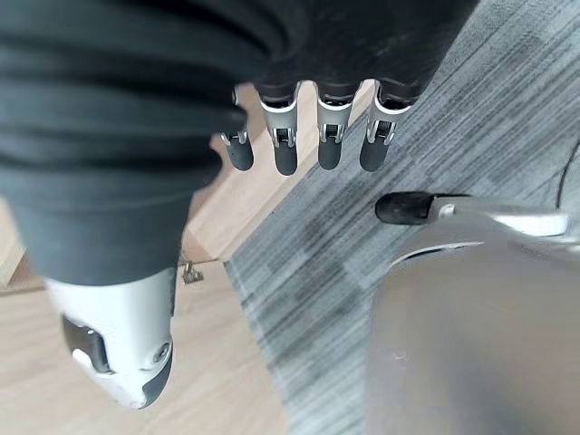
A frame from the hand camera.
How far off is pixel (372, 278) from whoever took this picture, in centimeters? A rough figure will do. 62 centimeters.
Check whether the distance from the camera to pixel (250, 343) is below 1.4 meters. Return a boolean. true
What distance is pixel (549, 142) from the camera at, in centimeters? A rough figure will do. About 50 centimeters from the camera.
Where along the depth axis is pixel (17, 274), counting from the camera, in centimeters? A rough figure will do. About 34 centimeters.
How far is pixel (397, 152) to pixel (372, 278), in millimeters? That's roughly 272 millimeters.
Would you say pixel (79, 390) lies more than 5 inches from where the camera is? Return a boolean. true
